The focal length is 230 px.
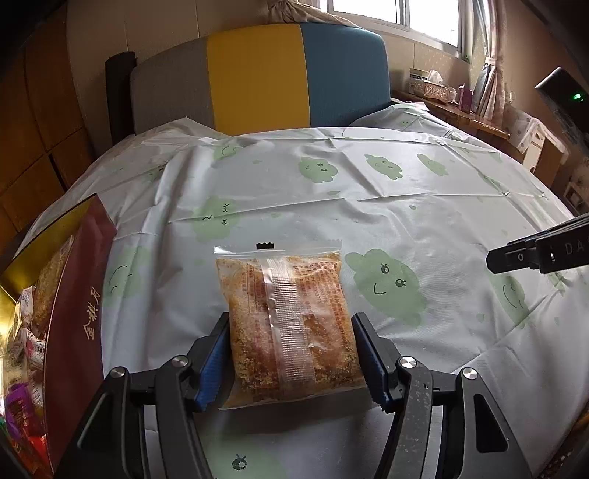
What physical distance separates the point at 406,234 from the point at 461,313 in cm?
8.0

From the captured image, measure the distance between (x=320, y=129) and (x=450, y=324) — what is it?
14.27 inches

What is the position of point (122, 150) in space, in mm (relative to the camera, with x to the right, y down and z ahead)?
(-525, -331, 492)

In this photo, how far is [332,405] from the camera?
92mm

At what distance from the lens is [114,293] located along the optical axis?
140 millimetres

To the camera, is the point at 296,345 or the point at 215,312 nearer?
the point at 296,345

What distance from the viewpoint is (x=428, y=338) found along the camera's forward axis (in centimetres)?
11.2

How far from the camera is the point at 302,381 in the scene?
0.083 metres

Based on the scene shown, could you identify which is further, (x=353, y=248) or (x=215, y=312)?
(x=353, y=248)

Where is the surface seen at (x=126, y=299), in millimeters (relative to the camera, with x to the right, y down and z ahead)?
(-128, 32, 139)

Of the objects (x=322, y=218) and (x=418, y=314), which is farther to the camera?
(x=322, y=218)

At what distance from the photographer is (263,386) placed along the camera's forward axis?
8.2cm

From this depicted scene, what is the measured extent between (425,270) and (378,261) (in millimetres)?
38

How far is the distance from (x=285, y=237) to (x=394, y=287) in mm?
87

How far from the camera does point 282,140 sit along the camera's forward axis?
30.8cm

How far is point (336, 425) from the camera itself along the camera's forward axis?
0.084m

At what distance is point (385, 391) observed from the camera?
6.3 cm

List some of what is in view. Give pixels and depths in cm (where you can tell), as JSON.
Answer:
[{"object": "dark red gift box", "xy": [74, 313]}, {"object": "tissue box", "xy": [430, 86], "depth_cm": 72.5}]
